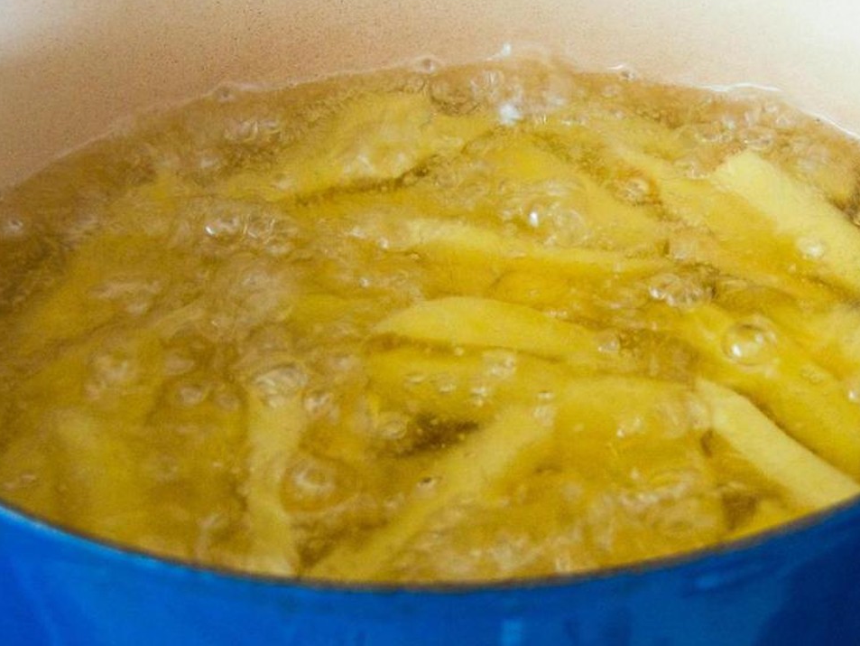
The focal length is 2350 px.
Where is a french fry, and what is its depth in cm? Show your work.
Position in the image: (496, 252)
Opposite edges: (356, 232), (666, 266)
Apparent size = √((666 − 356)² + (266 − 232)²) = 312 px
True size ≈ 7.0 cm
Depth = focal length × true size ÷ apparent size = 2350 × 7.0 ÷ 312 = 52.7 cm
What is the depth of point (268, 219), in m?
0.547
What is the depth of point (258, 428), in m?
0.483
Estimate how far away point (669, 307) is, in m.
0.518
